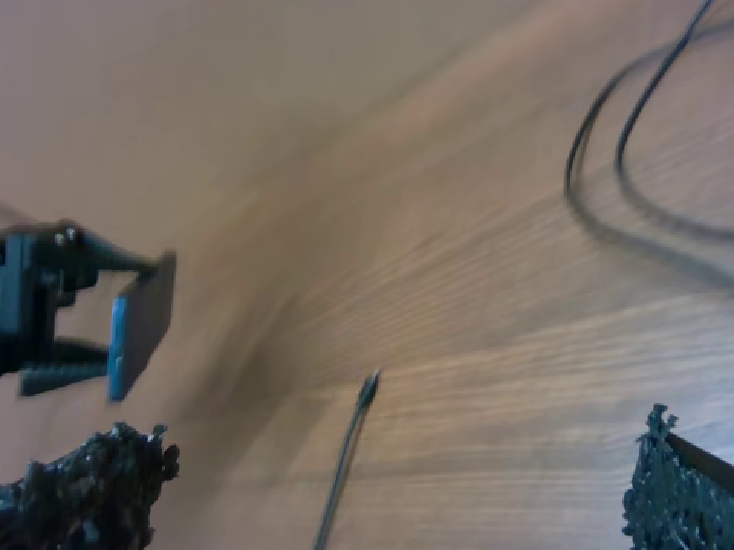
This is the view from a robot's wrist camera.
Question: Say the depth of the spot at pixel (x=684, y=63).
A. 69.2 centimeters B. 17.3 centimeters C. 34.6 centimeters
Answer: C

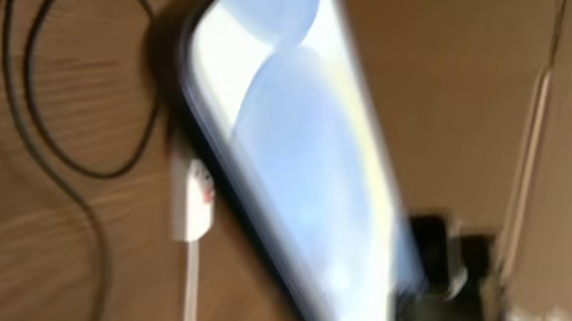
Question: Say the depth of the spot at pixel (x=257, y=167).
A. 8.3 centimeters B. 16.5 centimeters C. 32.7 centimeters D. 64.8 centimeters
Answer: A

